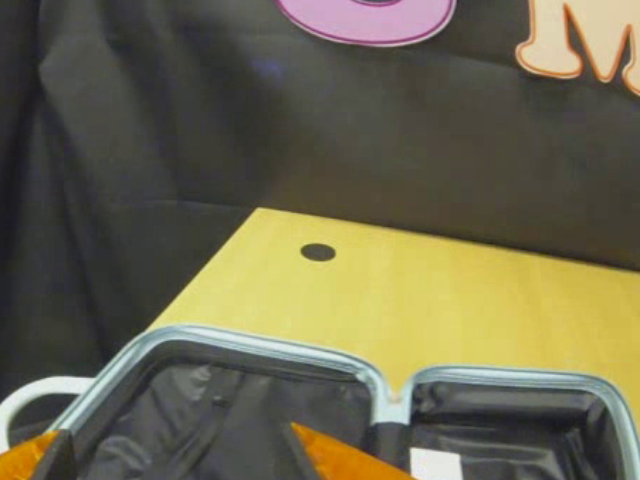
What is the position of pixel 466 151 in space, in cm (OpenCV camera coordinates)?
(24.2, -15.6, 69.4)

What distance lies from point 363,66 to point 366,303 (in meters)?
0.393

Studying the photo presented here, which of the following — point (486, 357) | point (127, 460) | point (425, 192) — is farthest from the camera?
point (425, 192)

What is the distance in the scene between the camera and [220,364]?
1.242 feet

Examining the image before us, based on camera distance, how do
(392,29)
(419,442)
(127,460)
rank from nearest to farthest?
(127,460)
(419,442)
(392,29)

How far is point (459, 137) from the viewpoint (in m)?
0.684

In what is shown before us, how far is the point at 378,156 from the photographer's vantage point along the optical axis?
2.390 feet

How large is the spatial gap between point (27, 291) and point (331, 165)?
63.5 centimetres

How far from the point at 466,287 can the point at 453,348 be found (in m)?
0.148

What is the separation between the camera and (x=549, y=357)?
49.5 centimetres

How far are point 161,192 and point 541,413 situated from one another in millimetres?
741

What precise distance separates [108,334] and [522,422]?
882mm

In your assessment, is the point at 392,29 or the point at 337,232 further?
the point at 337,232

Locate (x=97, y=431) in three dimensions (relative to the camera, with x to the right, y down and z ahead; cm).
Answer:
(-14.9, 15.7, 26.7)

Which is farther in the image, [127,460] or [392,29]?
[392,29]

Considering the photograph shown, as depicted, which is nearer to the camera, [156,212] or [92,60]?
[92,60]

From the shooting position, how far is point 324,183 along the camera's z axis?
77.3 centimetres

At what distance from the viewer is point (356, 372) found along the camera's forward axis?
1.197ft

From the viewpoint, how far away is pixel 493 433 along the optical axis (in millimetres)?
362

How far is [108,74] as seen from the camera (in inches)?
27.30

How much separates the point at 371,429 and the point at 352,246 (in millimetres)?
430

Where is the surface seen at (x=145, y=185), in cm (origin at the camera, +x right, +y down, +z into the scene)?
(-32.4, -11.9, 80.1)

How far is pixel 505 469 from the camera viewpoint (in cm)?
32.7
